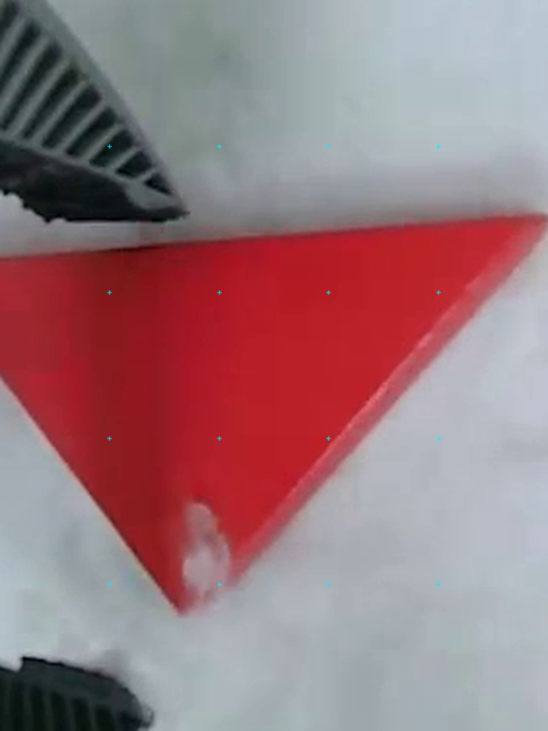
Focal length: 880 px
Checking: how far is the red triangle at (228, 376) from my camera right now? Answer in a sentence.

It's about 0.110 metres away.

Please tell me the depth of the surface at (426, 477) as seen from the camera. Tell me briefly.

Somewhere near 0.106 metres.

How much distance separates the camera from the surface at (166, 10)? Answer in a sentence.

It's about 0.118 metres away.

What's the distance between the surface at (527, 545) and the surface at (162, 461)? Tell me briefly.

Roughly 0.046 metres.

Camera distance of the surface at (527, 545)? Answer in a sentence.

That's 0.101 metres.

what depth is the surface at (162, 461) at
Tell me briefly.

Depth: 0.116 metres.

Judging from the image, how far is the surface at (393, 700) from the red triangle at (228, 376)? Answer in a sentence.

They're about 0.045 metres apart.

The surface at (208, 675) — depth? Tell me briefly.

0.128 metres or so.

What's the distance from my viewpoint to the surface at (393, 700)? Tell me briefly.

About 0.113 metres.

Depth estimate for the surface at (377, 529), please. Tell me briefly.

Around 0.111 metres.

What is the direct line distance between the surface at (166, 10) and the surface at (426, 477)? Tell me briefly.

Approximately 0.071 metres.

